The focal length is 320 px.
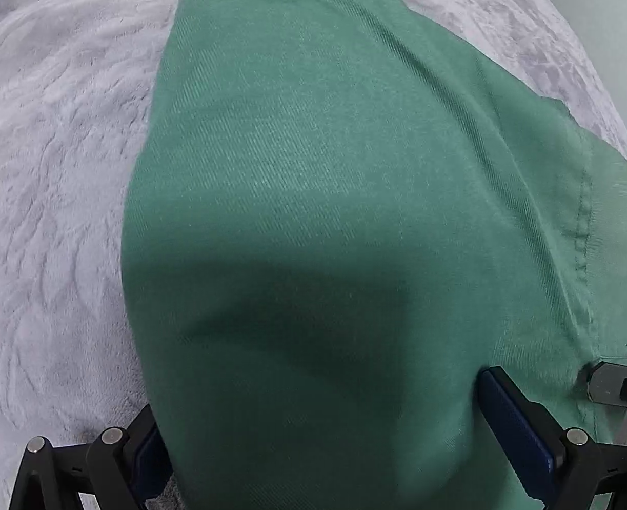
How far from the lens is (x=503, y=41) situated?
0.665 feet

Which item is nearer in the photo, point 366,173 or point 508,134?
point 366,173

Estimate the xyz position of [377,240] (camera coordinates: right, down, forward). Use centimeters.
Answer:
(1.6, -0.4, 8.1)

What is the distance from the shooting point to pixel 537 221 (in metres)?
0.118

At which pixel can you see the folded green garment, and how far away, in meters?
[341,192], 0.080 meters

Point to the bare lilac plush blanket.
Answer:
(23, 213)

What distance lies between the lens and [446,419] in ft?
0.283

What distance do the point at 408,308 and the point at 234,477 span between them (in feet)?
0.216

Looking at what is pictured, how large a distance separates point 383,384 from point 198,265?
0.188 ft

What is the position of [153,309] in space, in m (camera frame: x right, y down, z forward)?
(-0.041, 0.013, 0.073)

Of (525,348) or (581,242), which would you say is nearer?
(525,348)

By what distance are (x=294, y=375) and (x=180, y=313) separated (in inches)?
1.27

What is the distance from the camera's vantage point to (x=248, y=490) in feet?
0.211

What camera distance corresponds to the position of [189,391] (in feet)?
0.226

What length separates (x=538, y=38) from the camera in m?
0.216

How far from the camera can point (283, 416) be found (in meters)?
0.071

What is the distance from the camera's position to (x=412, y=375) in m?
0.083

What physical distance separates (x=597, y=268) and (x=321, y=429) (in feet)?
0.575
